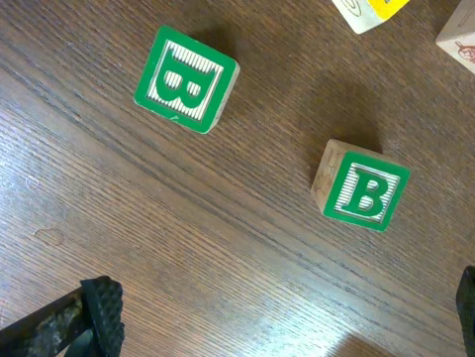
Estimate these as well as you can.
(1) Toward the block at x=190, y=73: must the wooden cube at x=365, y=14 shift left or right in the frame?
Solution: left
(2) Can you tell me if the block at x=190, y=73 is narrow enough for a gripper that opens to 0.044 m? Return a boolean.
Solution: true
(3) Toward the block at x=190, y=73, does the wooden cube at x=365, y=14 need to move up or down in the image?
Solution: down
